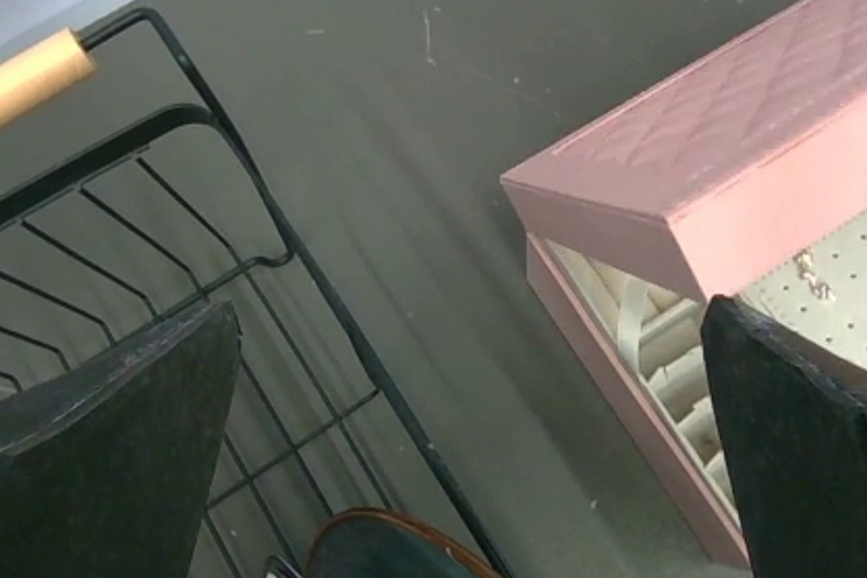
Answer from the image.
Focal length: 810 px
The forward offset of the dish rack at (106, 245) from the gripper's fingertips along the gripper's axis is 20.5 cm.
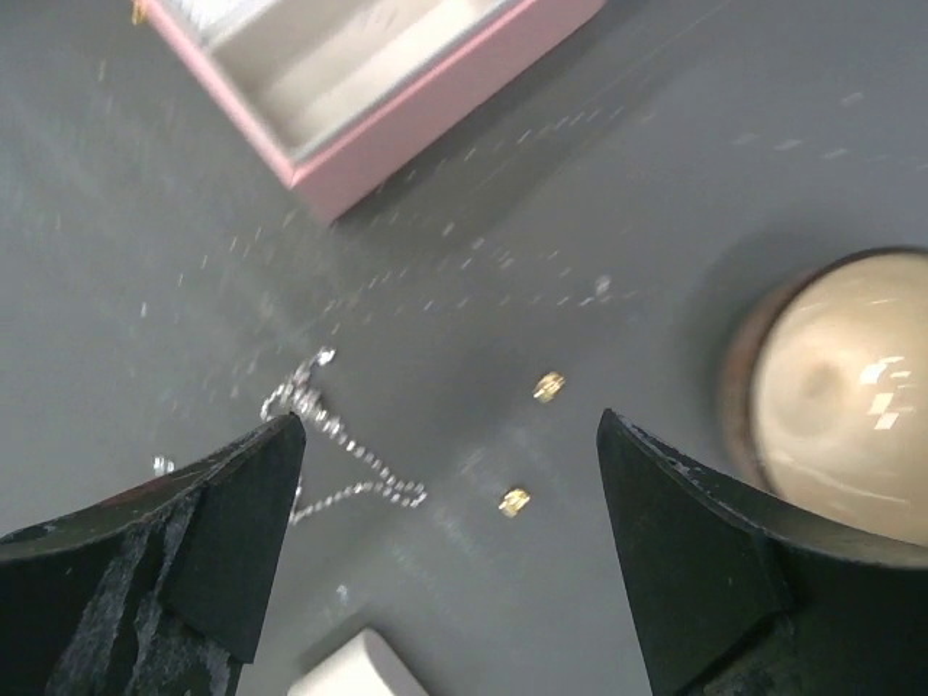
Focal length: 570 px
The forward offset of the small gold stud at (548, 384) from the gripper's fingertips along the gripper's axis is 8.9 cm.
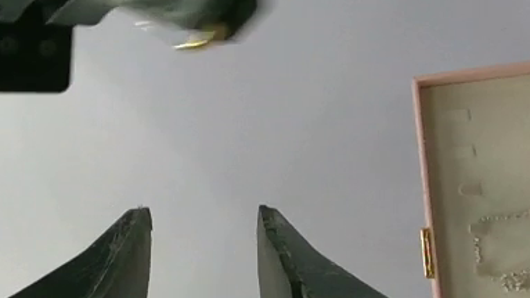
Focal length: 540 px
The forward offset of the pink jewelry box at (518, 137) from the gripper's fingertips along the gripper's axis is 14.9 cm.
